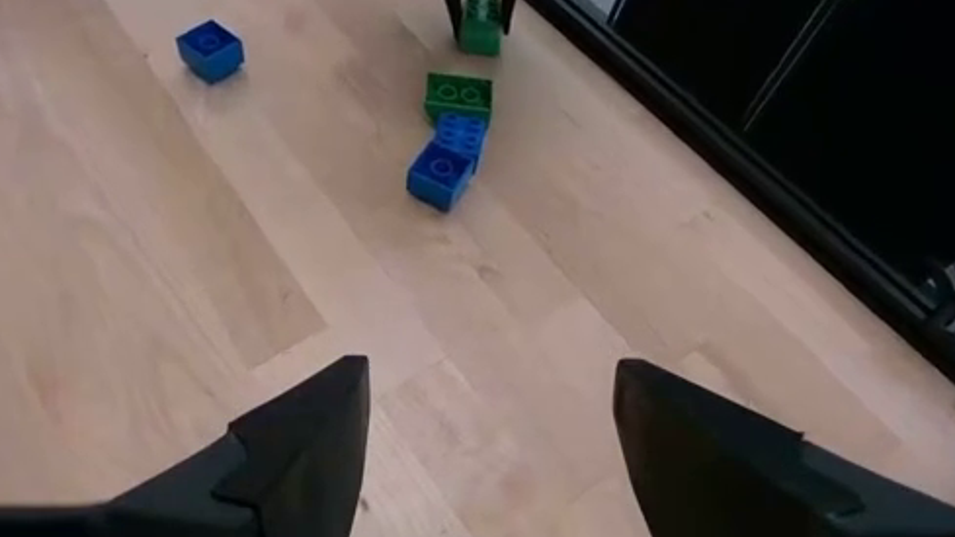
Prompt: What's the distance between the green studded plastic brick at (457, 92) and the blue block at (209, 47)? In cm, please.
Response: approx 17.2 cm

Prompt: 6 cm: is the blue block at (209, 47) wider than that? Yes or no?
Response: No.

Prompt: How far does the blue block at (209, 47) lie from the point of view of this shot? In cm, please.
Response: 43.0 cm, roughly.

